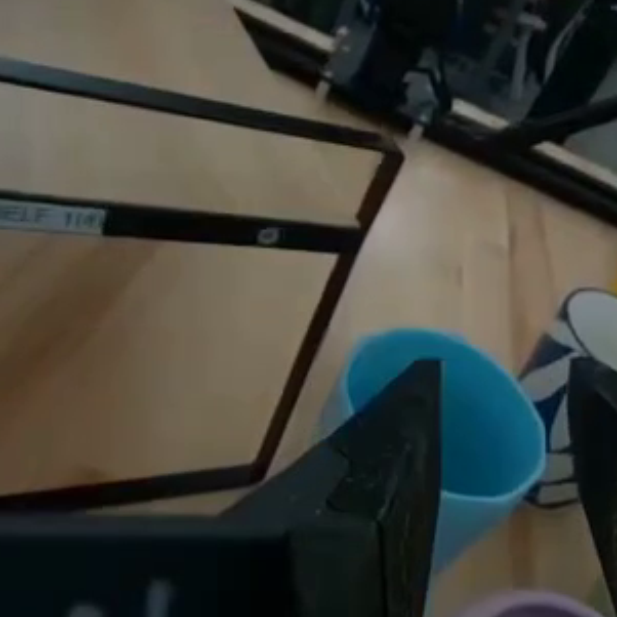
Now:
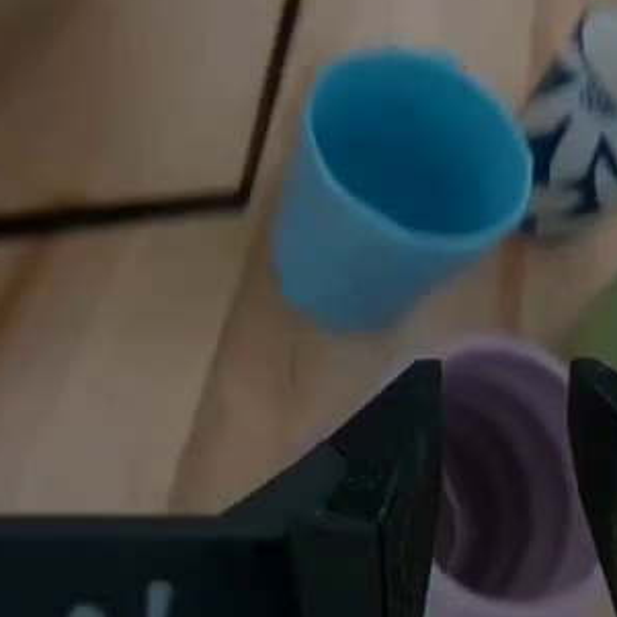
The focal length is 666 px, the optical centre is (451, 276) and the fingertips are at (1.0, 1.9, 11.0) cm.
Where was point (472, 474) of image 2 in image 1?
out of view
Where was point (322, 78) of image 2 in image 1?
[356, 351]
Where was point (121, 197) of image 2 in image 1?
[142, 475]
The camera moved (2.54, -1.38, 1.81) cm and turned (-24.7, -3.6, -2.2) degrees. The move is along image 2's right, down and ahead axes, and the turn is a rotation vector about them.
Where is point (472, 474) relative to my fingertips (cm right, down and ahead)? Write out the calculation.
Match in image 1: out of view, so can't triangulate
Depth ~ 25.6 cm
Right of the camera = (x - centre x) * depth / focal length = (472 - 451) * 25.6 / 666 = 0.8 cm
Down from the camera = (y - centre y) * depth / focal length = (474 - 276) * 25.6 / 666 = 7.6 cm
From the fingertips = (right, down, depth) - fingertips = (0.8, 7.6, 25.6) - (1.0, 1.9, 11.0) = (-0.2, 5.7, 14.6) cm
Between the fingers? no
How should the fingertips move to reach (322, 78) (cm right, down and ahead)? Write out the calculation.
Match in image 1: (356, 351)
Lens distortion: small
With the camera's turn undone = (356, 351) rotated by (24.7, 3.6, 2.2) degrees = (398, 53)
Parallax in x = 398 - 322 = 76 px
Pixels from centre = 398 - 451 = -53 px
Depth = (focal length * move right - pixels from centre * move ahead) / parallax = (666 * 2.54 - (-53) * 1.81) / 76 = (1691.64 - (-95.93)) / 76 = 1787.57 / 76 = 23.5 cm
Right of the camera = (x - centre x) * depth / focal length = (322 - 451) * 23.5 / 666 = -4.6 cm
Down from the camera = (y - centre y) * depth / focal length = (78 - 276) * 23.5 / 666 = -7.0 cm
From the fingertips = (right, down, depth) - fingertips = (-4.6, -7.0, 23.5) - (1.0, 1.9, 11.0) = (-5.6, -8.9, 12.5) cm
Between the fingers? no
